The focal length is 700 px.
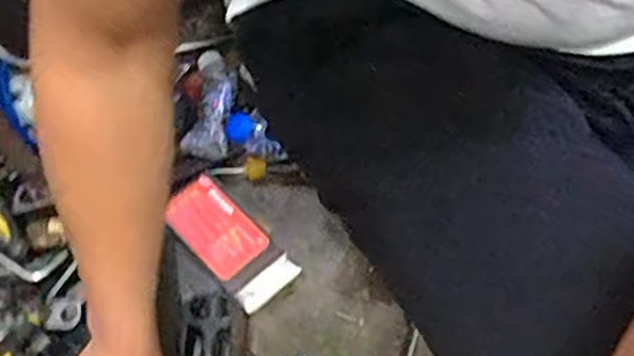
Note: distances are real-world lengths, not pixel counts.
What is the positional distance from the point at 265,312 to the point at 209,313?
61mm

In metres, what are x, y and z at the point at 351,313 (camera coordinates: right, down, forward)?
(0.039, 0.152, 0.783)

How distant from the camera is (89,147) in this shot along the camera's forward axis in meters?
0.41

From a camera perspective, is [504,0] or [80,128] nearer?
[504,0]

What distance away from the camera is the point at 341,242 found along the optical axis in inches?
32.24

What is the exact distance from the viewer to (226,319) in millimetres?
749

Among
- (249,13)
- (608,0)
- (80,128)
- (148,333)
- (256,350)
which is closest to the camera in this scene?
(608,0)

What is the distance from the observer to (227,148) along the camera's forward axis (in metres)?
0.87

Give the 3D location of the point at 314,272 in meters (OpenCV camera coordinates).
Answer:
(-0.003, 0.108, 0.802)

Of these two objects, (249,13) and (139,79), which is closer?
(139,79)

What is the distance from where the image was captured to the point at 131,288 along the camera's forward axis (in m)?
0.47

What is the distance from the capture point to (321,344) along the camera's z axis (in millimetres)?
769

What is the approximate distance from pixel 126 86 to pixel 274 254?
0.43 metres

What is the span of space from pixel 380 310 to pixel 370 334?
2.9 cm

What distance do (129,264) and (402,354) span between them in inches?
15.51

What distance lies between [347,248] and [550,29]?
483 millimetres

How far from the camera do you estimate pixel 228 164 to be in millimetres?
867

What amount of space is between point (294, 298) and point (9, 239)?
0.30 metres

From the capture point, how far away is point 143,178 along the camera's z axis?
0.44m

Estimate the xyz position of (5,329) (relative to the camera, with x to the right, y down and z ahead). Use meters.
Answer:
(-0.314, 0.154, 0.709)

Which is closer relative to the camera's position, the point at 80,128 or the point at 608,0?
the point at 608,0

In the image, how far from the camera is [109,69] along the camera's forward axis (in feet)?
1.27

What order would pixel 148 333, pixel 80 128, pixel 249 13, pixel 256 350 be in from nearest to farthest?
1. pixel 80 128
2. pixel 249 13
3. pixel 148 333
4. pixel 256 350
